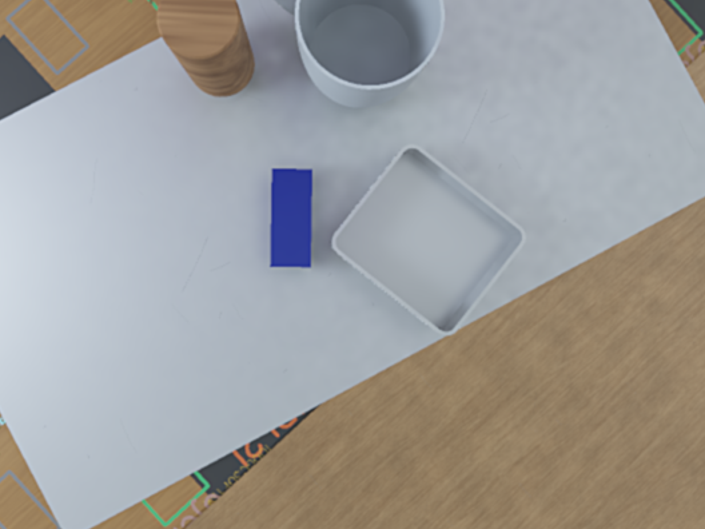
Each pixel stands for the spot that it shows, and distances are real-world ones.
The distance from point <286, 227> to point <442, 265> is 0.09 meters.
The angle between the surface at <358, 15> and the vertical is 90 deg.
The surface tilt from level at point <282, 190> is 0 deg.
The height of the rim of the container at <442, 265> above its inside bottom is 0.02 meters.
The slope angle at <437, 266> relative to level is 0 deg.
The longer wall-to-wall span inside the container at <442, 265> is 0.08 meters.
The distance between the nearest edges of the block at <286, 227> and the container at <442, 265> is 0.01 meters.
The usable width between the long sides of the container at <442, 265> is 0.07 meters.
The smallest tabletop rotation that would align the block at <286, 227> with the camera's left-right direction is 89 deg.
